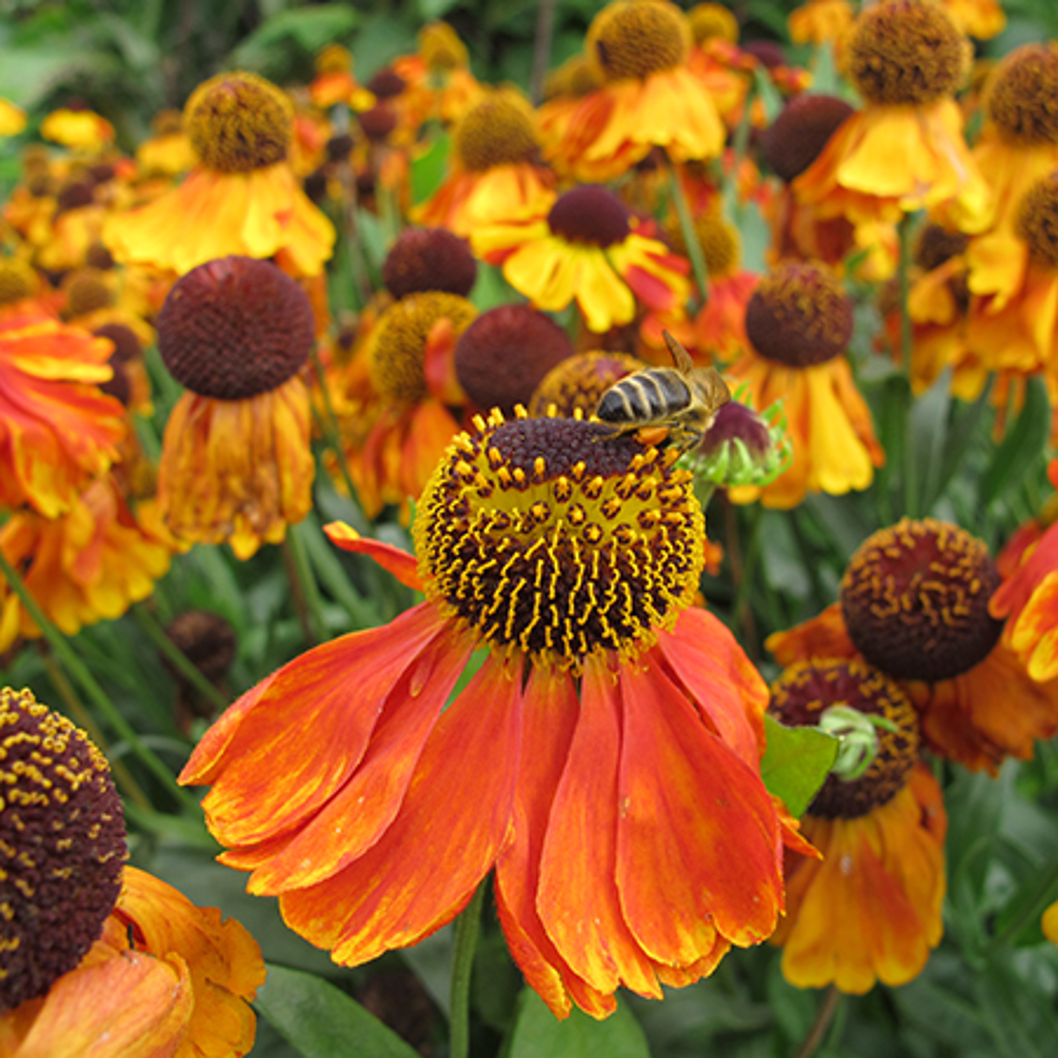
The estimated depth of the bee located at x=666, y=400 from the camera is 12.9 cm.
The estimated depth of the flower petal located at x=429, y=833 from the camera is 12.4 cm.
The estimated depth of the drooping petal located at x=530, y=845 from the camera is 12.4 cm.
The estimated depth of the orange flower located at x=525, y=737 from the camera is 13.0 cm.
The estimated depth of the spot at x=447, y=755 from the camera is 12.9 cm.
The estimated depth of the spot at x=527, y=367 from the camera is 19.2 cm.
